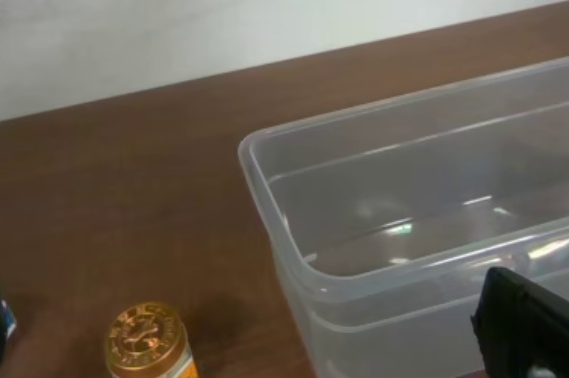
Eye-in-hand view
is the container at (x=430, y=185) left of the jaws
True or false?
False.
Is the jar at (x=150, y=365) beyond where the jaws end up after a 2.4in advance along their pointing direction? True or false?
True.
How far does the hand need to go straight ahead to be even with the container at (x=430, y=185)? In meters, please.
0.22m.
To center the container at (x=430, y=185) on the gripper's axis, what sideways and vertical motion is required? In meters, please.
Right by 0.13m and down by 0.12m.
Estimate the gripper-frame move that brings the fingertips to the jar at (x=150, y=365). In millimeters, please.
Left by 43mm, down by 128mm and forward by 84mm.
